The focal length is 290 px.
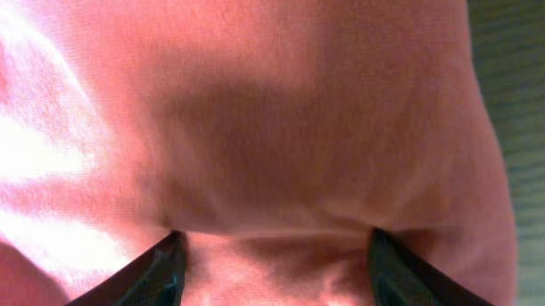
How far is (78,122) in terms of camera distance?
9.4 centimetres

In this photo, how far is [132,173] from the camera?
0.097 meters

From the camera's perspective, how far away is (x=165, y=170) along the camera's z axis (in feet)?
0.316

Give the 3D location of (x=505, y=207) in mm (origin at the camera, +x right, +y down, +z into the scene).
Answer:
(79, 18, 97)

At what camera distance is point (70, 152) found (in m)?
0.097

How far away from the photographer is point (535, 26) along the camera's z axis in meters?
0.088

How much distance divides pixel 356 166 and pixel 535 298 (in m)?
0.086

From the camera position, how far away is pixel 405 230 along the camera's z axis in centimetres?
9.7

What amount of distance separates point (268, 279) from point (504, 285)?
0.084 m

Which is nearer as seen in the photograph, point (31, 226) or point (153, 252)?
point (153, 252)

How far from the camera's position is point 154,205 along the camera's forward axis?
0.325 feet

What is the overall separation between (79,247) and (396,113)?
0.118m

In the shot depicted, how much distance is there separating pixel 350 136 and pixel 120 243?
0.088 metres

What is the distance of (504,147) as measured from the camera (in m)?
0.096

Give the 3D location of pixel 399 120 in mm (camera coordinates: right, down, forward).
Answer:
(39, -10, 88)

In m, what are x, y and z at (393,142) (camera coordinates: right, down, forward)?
(0.038, -0.003, 0.089)

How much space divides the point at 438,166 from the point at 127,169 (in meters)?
0.102

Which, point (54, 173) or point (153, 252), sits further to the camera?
point (54, 173)

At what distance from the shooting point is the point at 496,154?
0.094 m

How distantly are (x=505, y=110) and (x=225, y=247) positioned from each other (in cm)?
10.5
